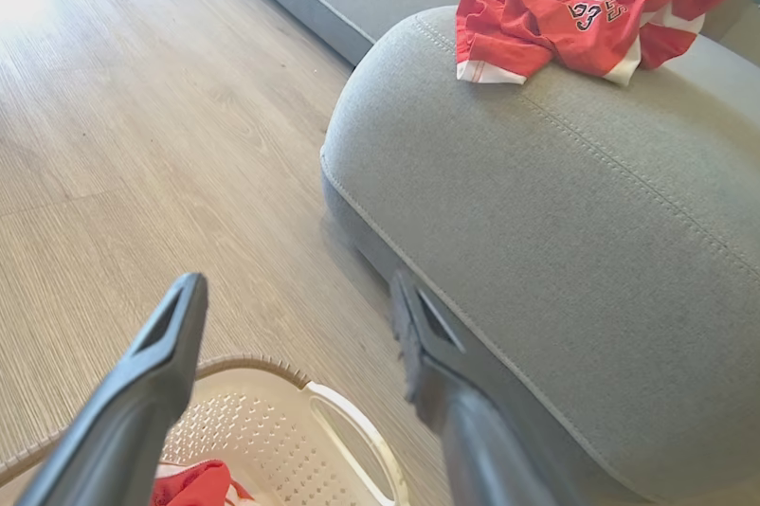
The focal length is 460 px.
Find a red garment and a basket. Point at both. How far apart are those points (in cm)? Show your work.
Red garment: at (613, 22), depth ≈ 43.6 cm
Basket: at (272, 423), depth ≈ 39.5 cm
Offset across the image ≈ 48.6 cm
Depth offset = 43.6 − 39.5 = 4.1 cm
Distance = √(offset across the image² + depth offset²) = √(48.6² + 4.1²) = 48.8 cm
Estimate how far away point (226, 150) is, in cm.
77.9
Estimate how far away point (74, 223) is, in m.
0.588
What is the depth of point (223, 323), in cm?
55.4
